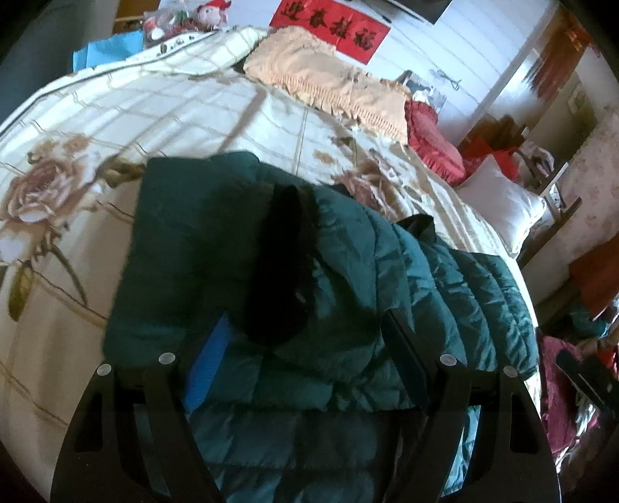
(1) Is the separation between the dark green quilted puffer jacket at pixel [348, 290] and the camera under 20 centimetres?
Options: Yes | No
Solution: Yes
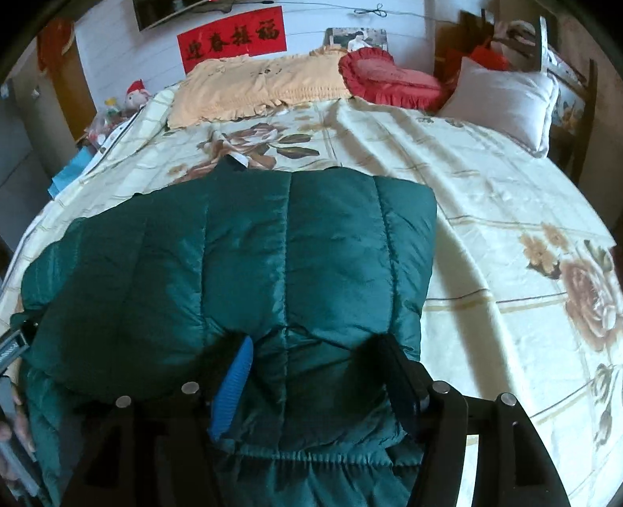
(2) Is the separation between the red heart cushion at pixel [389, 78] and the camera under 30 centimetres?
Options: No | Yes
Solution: No
